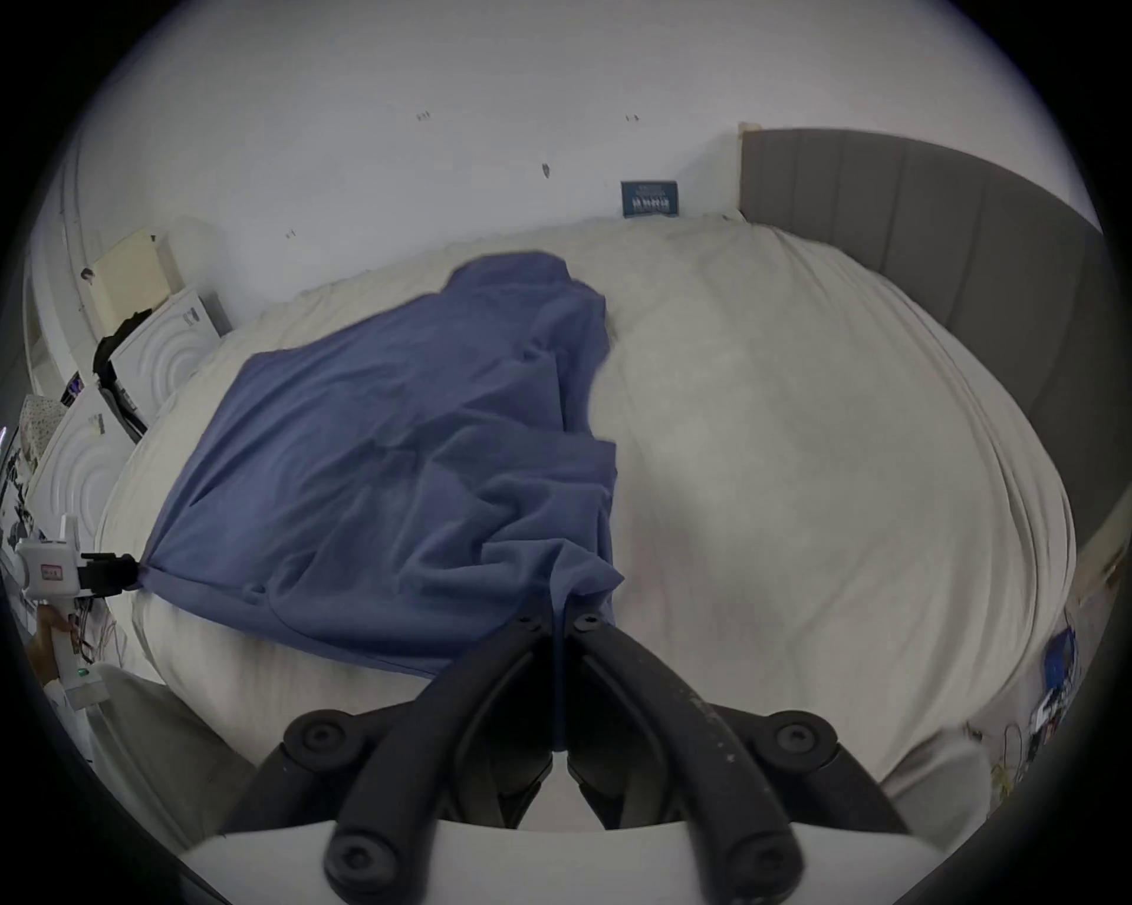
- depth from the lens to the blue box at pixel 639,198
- roughly 32.4 inches
